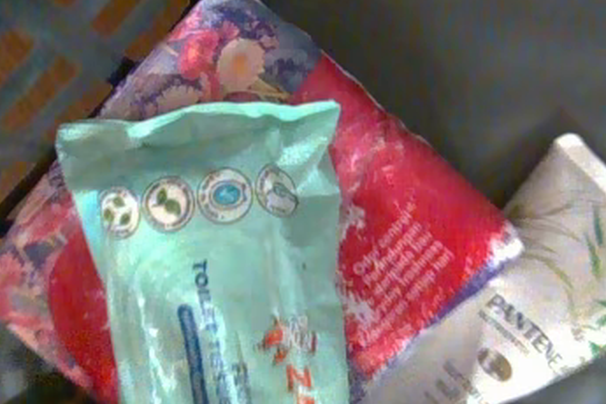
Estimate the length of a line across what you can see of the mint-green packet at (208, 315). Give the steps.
Physical size ≈ 6.0 cm
Edges: (112, 331), (335, 294)
Size in pixels = √((335 − 112)² + (331 − 294)²) = 226 px
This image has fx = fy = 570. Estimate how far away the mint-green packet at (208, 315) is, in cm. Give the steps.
Depth = focal length × physical size / size in pixels = 570 × 6.0 / 226 = 15.1 cm
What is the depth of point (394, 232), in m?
0.164
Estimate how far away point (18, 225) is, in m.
0.183
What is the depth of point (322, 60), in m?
0.162
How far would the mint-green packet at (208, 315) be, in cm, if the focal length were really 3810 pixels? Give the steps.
Depth = focal length × physical size / size in pixels = 3810 × 6.0 / 226 = 101.2 cm
